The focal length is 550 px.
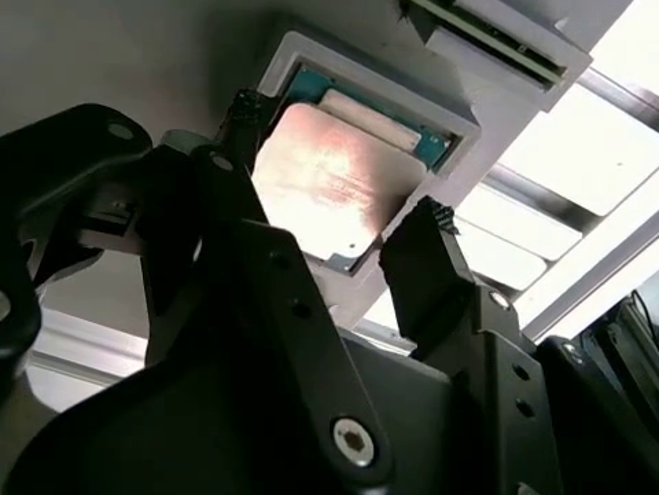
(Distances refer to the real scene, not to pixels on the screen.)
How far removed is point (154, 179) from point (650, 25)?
135mm

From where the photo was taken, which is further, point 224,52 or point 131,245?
point 224,52

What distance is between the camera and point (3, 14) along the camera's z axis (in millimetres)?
127

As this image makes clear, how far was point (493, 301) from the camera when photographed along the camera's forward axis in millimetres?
120

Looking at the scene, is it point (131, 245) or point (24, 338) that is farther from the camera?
point (131, 245)

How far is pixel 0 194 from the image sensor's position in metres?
0.08

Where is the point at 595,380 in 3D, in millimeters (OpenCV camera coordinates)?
(51, 25, 109)

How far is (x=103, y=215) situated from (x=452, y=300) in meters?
0.07

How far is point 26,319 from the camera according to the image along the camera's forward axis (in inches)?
2.51

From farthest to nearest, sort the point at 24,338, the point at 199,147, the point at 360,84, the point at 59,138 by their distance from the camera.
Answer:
the point at 360,84 → the point at 199,147 → the point at 59,138 → the point at 24,338

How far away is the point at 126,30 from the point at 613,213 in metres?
0.16

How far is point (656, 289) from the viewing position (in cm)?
126.7

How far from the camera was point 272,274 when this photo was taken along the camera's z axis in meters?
0.08

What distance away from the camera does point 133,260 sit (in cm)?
18.0

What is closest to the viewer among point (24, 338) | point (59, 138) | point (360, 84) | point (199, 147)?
point (24, 338)

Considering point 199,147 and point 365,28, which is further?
point 365,28

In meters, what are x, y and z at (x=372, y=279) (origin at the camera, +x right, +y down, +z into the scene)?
(0.015, 0.011, 0.190)

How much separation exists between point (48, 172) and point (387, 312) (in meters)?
0.15

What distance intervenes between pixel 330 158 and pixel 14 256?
0.09 metres

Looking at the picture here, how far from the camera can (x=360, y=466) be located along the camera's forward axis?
0.06 meters

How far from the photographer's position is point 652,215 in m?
0.19

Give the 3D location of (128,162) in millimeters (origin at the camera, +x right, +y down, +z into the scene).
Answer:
(-37, -15, 96)

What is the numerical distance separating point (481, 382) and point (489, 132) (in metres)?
0.09
